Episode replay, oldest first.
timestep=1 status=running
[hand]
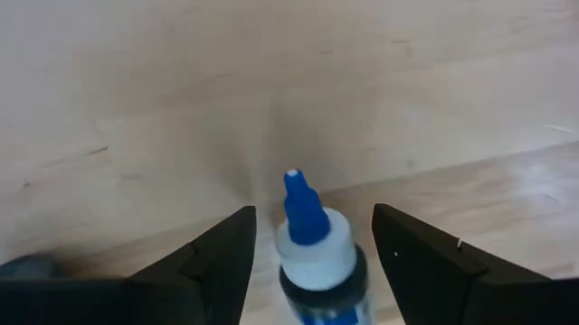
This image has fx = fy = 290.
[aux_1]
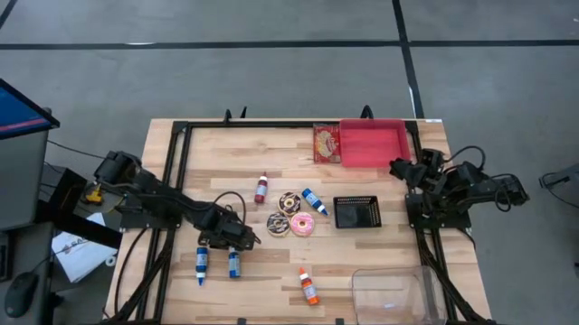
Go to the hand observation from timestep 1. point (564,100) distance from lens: 4.2 in
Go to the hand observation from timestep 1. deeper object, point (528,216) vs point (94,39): point (528,216)
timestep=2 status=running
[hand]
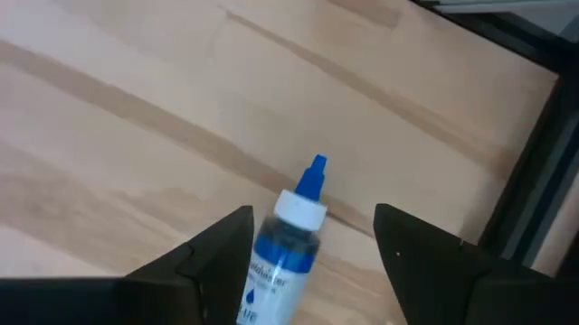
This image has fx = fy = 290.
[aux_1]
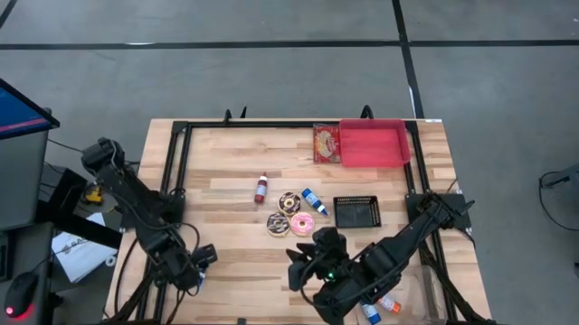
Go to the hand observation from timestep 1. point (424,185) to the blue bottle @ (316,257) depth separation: 1.2 in
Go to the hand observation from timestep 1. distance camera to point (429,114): 4.0 in
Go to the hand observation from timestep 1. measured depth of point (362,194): 4.6 in
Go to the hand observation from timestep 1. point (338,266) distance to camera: 3.5 in
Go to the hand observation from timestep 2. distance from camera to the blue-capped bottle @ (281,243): 6.0 in
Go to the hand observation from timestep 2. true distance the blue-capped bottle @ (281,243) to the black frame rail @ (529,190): 5.9 in
